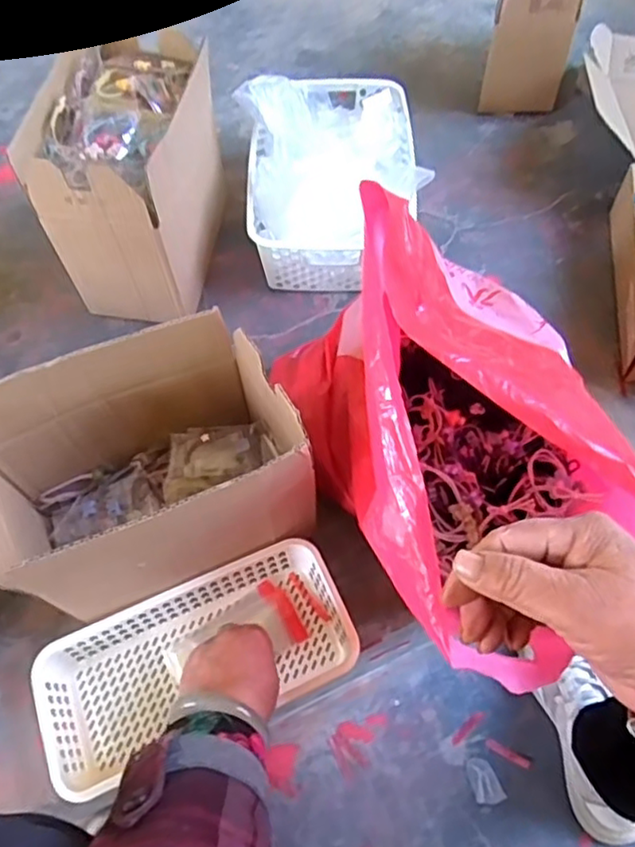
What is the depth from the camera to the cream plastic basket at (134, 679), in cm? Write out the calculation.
Edges: (40, 737), (337, 588)
Actual size across the view ≈ 29.6 cm
Size in the image = √((337 - 40)² + (737 - 588)²) = 332 px
Focal length ≈ 630 px
Distance = focal length × actual size / size in the image = 630 × 29.6 / 332 = 56.2 cm
